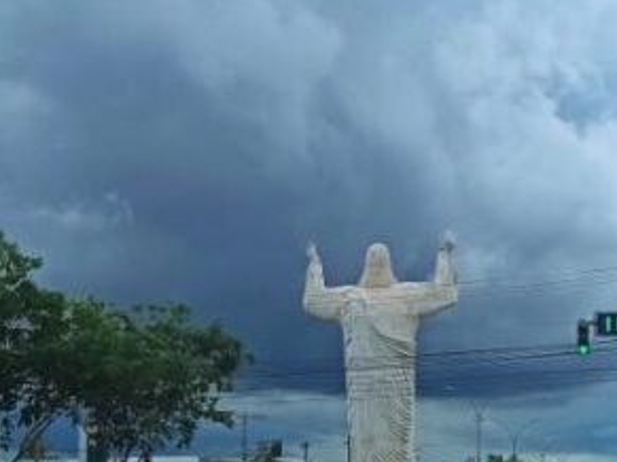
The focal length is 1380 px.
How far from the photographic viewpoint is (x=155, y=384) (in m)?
26.8

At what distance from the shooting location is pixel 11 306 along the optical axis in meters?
23.1

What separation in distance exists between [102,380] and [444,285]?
1274 inches

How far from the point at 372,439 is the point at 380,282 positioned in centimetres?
656

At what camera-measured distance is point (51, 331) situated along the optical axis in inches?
943

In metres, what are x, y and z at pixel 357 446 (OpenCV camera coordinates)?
(1.98, 8.77, 56.15)

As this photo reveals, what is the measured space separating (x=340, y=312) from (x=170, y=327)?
93.5 ft

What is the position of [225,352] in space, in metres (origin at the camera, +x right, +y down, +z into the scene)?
(-2.38, 3.51, 39.58)

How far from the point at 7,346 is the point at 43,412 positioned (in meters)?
2.63

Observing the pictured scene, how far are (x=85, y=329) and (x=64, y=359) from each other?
715 millimetres

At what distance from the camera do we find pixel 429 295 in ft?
184

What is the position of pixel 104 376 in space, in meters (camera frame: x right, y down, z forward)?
(-3.68, 2.62, 24.84)

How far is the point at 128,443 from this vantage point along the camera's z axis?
2909 cm

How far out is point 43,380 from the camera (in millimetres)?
24749

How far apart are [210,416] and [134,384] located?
4.40 metres

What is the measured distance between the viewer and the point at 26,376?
24280mm

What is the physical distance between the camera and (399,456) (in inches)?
2193

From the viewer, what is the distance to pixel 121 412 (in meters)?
27.6
